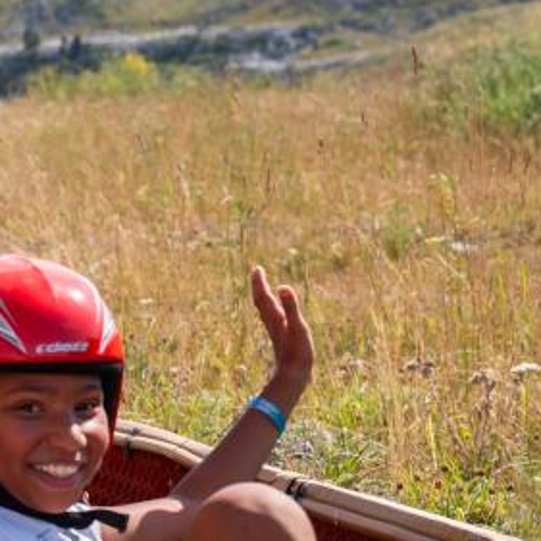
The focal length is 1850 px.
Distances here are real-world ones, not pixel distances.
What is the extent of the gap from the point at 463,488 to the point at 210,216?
4254 millimetres

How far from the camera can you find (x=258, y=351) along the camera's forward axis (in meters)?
6.73

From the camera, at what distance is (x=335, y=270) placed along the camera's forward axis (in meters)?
8.25

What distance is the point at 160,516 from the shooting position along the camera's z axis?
11.2 feet

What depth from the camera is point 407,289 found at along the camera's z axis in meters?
7.14

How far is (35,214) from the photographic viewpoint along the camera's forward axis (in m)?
9.91

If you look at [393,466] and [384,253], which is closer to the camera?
[393,466]

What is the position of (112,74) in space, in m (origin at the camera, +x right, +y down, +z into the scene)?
(-1.66, -2.07, 19.42)

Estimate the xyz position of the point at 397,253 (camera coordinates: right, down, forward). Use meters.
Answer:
(0.57, -0.08, 8.33)

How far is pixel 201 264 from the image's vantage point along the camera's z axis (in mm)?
8165

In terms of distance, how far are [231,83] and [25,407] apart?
33.3ft

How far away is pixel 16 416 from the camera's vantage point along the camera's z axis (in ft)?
9.61

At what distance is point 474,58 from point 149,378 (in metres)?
8.08

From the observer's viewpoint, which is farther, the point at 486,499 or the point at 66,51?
the point at 66,51

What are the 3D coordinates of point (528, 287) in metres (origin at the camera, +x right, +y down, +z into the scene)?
(0.96, 0.07, 6.95)

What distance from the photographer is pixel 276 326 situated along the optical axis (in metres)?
3.56

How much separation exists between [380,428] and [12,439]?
9.91ft

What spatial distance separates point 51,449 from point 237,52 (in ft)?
224

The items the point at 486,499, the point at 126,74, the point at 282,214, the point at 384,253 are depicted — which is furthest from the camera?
the point at 126,74

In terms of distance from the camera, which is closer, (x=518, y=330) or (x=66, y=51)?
(x=518, y=330)

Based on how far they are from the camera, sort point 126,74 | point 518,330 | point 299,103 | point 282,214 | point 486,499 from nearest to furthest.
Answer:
point 486,499
point 518,330
point 282,214
point 299,103
point 126,74

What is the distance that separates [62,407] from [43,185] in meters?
8.13

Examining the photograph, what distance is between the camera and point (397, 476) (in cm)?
545
